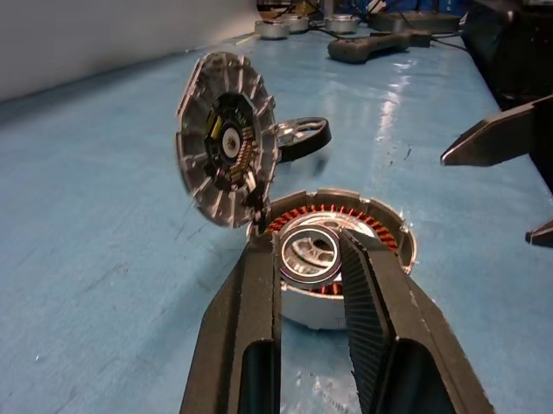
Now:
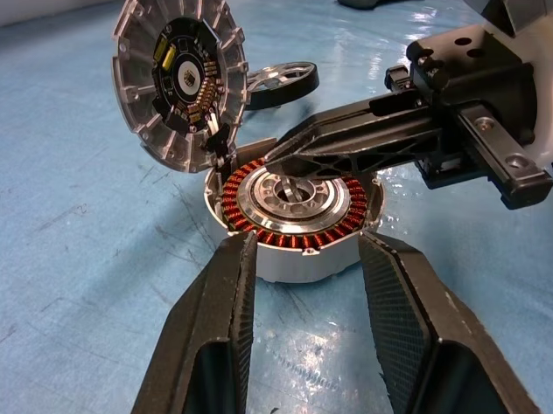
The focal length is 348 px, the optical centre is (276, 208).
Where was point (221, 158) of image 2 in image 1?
[258, 212]
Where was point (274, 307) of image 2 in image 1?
[324, 353]
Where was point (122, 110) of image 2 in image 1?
[182, 177]
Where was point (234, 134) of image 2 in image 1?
[267, 190]
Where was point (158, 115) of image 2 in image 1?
[209, 178]
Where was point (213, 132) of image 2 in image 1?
[251, 189]
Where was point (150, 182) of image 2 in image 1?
[184, 238]
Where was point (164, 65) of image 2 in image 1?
[213, 135]
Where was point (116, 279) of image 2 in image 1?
[167, 335]
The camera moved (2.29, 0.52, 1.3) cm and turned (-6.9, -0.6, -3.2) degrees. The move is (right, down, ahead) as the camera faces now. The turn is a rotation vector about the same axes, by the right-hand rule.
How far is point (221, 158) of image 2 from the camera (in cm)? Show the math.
In image 1: (258, 212)
Lens distortion: small
Without the rotation = (258, 212) rotated by (6.9, 0.6, 3.2) degrees = (263, 169)
Shift in x = 263 - 221 = 42 px
Pixels from centre = 263 - 276 = -13 px
Depth = (focal length · move right - pixels from centre · move ahead) / shift = (348 · 2.29 - (-13) · 1.3) / 42 = (796.92 - (-16.9)) / 42 = 813.82 / 42 = 19.4 cm
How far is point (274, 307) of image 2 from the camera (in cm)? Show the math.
In image 1: (324, 353)
Lens distortion: small
Without the rotation = (324, 353) rotated by (6.9, 0.6, 3.2) degrees = (319, 309)
Shift in x = 319 - 274 = 45 px
Pixels from centre = 319 - 276 = 43 px
Depth = (focal length · move right - pixels from centre · move ahead) / shift = (348 · 2.29 - 43 · 1.3) / 45 = (796.92 - 55.9) / 45 = 741.02 / 45 = 16.5 cm
